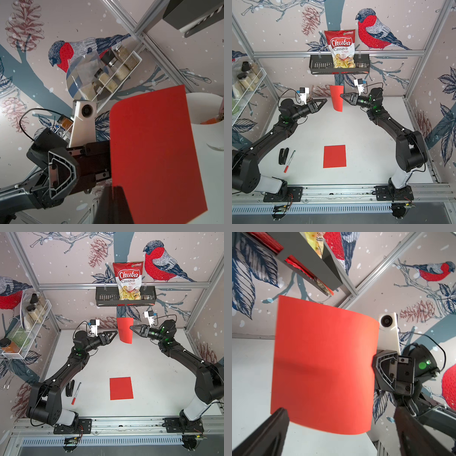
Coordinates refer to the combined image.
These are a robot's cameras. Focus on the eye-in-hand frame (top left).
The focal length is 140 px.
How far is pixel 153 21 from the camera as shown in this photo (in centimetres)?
59.0

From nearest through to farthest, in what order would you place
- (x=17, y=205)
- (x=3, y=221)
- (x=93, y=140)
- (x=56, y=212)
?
(x=93, y=140), (x=17, y=205), (x=3, y=221), (x=56, y=212)

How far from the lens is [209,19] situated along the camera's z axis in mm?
232

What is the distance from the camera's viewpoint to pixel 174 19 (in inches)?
10.26

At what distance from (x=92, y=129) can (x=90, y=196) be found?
0.695 metres

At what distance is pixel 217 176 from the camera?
0.407 meters

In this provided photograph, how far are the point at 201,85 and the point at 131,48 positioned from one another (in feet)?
1.216

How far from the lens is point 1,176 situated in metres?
0.722

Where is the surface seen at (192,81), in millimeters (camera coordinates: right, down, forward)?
(397, -139, 714)

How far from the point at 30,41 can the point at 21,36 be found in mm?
44

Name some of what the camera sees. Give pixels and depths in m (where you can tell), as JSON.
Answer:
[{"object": "white cup", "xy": [217, 122], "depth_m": 0.408}, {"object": "sheet", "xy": [153, 150]}]

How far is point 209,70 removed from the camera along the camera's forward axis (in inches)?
22.64

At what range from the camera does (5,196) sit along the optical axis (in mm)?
331

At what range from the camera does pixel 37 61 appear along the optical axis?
0.678 metres

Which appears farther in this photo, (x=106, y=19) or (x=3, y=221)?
(x=106, y=19)

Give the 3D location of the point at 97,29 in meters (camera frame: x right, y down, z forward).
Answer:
(-0.066, -0.366, 0.685)

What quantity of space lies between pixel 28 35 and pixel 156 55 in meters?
0.607

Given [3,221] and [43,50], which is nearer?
[3,221]
